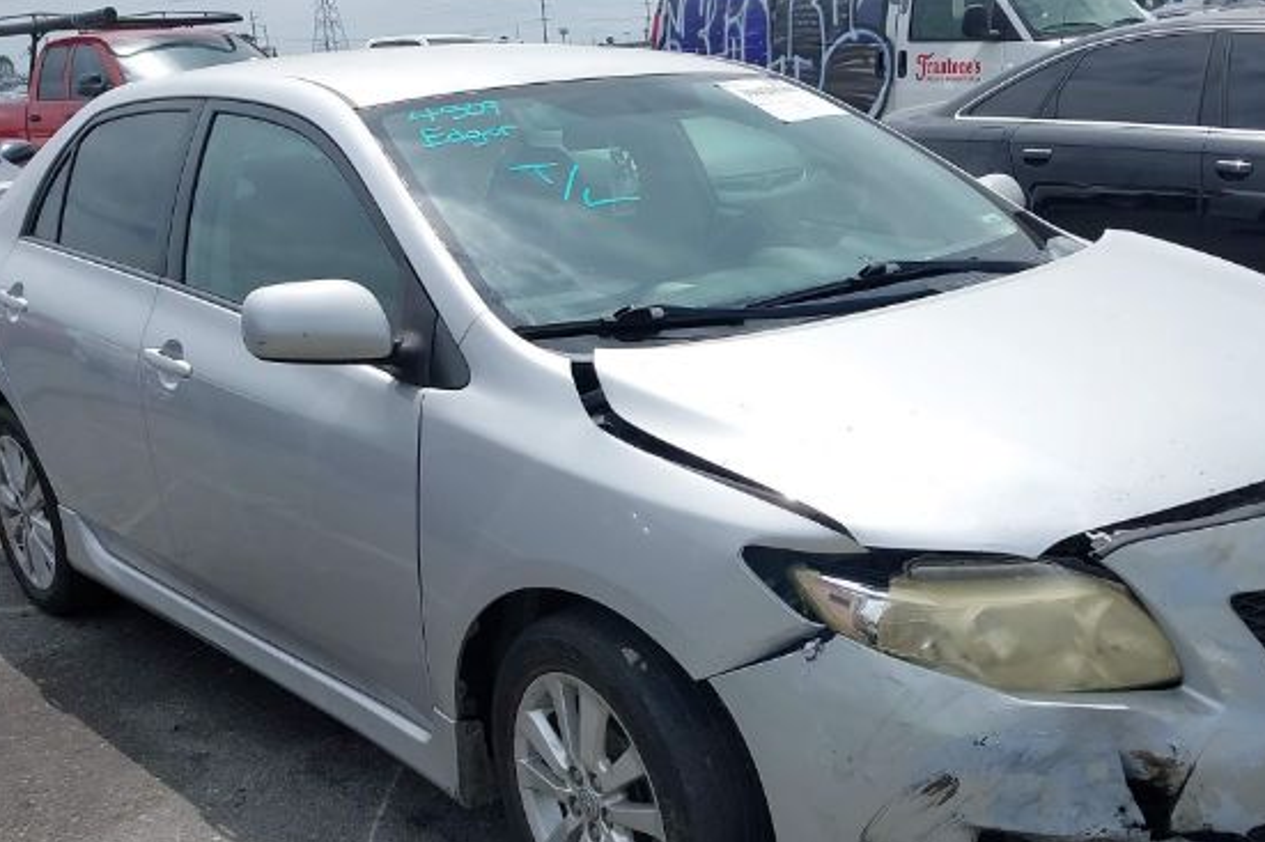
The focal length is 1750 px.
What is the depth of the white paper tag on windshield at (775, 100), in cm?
443.4
